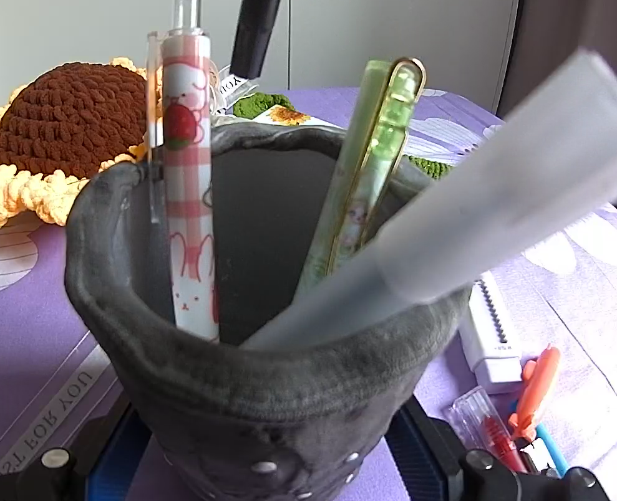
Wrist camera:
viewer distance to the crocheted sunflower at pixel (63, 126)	18.5cm.
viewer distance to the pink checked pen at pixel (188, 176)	7.3cm.
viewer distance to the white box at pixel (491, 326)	15.6cm.
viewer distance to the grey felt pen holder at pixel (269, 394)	4.0cm.
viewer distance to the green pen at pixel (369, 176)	6.8cm.
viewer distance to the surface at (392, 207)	7.0cm.
